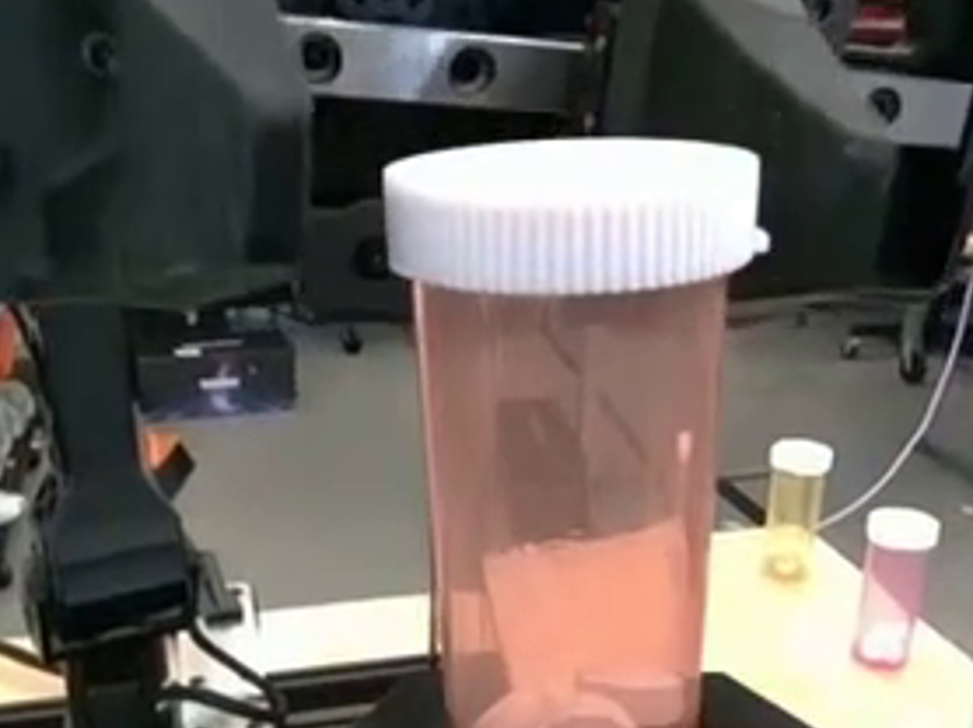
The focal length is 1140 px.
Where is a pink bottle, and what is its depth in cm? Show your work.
Pixel: (901, 530)
Edges: (871, 667), (907, 510)
Span in the image = √((907 - 871)² + (667 - 510)²) = 161 px
Physical span ≈ 6.7 cm
Depth = focal length · physical span / span in the image = 1140 · 6.7 / 161 = 47.4 cm
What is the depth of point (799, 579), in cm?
53.4
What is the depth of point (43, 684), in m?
0.692
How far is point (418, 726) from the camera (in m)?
0.091
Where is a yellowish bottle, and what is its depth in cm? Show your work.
Pixel: (799, 453)
Edges: (791, 580), (802, 440)
Span in the image = √((802 - 791)² + (580 - 440)²) = 140 px
Physical span ≈ 6.6 cm
Depth = focal length · physical span / span in the image = 1140 · 6.6 / 140 = 53.7 cm
